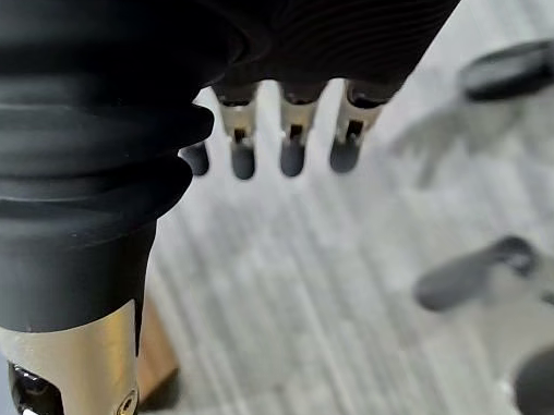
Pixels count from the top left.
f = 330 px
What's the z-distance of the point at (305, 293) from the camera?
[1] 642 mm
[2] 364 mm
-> 1
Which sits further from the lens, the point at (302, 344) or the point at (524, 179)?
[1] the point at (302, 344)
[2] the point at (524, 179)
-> 1
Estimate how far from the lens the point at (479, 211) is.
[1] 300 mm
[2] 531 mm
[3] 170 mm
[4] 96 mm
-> 2
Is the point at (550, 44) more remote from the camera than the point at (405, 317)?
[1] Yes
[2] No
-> 2
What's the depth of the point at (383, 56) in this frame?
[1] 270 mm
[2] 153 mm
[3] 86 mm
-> 3
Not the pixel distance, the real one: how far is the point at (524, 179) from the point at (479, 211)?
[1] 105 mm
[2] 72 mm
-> 2
